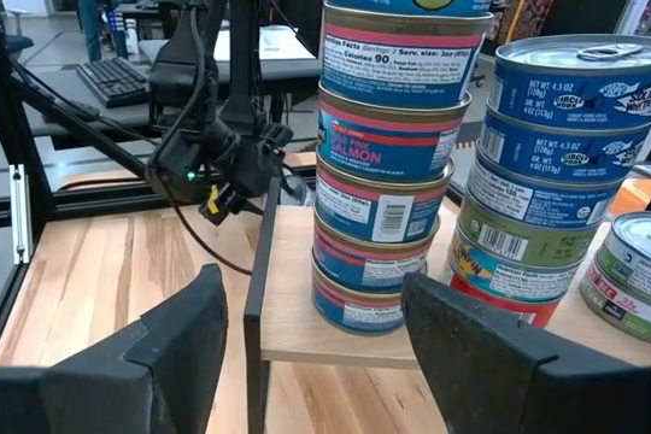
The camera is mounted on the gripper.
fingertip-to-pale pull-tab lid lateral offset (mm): 155 to the right
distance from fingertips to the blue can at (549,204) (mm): 190
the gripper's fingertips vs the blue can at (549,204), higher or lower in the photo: lower
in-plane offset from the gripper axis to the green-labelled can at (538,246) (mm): 149 to the right, then 46 down
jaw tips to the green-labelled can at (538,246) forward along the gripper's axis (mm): 128
